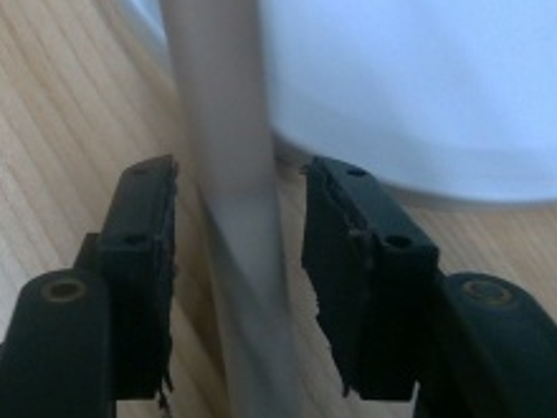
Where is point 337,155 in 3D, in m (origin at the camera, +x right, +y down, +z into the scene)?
(0.013, -0.012, 0.131)

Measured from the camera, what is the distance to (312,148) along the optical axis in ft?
0.426

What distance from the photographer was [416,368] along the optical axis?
0.267 feet

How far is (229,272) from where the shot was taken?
0.098 m

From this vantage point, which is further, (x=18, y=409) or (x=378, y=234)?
(x=378, y=234)

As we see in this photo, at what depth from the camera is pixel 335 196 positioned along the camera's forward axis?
9.1cm

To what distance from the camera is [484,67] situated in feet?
0.475

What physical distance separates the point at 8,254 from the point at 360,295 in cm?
8.1

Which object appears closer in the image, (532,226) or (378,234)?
(378,234)

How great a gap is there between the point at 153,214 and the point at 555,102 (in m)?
0.114

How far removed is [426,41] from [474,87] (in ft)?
0.053

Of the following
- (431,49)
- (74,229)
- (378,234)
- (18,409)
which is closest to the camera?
(18,409)

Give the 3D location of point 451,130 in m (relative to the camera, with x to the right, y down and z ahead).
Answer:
(0.041, -0.019, 0.140)

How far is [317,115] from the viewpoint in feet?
0.428

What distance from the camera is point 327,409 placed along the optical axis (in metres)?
0.131

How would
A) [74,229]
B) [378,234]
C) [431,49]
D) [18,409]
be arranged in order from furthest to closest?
[431,49] > [74,229] > [378,234] > [18,409]

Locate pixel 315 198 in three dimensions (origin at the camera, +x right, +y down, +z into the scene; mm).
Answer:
(6, -2, 95)

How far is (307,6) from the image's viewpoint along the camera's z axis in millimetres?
133

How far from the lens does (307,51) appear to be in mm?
132

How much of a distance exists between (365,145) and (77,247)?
2.79 inches

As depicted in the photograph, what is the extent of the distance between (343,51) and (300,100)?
0.017 metres

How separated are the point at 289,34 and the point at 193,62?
39 mm

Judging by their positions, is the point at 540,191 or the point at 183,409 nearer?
the point at 183,409
